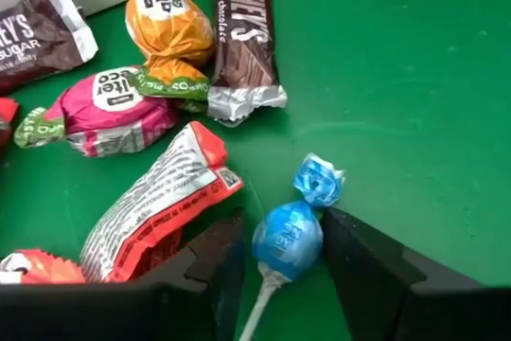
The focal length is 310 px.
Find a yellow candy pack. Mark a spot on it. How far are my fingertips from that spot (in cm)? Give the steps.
Where the fingertips would meet: at (286, 223), depth ~ 10.9 cm
Yellow candy pack: at (168, 26), depth ~ 10.8 cm
Forward = object depth - fingertip depth = 10.8 - 10.9 = -0.1 cm
Right of the fingertips ~ -4.1 cm
Down from the fingertips ~ -6.9 cm
Distance = sqrt(forward**2 + right**2 + down**2) = sqrt((-0.1)**2 + (-4.1)**2 + (-6.9)**2) = 8.0 cm
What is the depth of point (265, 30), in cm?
11.8
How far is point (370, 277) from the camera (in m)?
0.075
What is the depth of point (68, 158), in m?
0.131
